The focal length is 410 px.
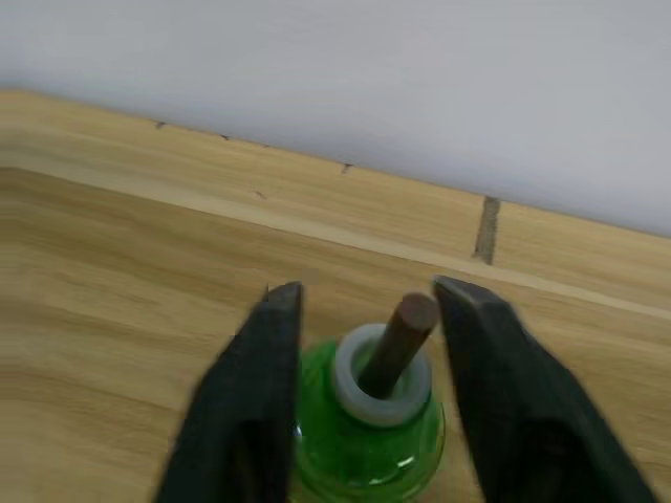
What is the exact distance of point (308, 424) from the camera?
0.087 m

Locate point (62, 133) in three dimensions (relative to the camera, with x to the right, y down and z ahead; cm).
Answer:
(-13.7, -6.0, 20.2)

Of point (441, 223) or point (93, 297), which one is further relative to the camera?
point (441, 223)

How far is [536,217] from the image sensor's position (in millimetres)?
208

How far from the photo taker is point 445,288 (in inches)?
3.42

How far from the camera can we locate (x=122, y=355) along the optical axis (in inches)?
5.04

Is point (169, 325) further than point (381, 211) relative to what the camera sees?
No

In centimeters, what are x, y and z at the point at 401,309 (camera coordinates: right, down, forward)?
(1.2, 1.0, 7.4)

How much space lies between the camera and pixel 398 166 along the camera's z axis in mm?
222

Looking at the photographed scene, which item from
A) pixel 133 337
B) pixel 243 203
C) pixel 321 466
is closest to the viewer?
pixel 321 466

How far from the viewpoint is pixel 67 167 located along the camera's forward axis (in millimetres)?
188

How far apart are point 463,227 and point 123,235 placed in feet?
0.495

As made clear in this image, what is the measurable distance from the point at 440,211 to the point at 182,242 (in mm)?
120

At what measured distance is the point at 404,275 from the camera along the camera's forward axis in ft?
0.564

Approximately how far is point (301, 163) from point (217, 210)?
5.1 cm

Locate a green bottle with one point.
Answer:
[368, 454]

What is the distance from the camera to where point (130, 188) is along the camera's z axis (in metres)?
0.184

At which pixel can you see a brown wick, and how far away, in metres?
(401,333), 0.075 metres

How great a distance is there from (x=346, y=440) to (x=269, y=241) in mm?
102
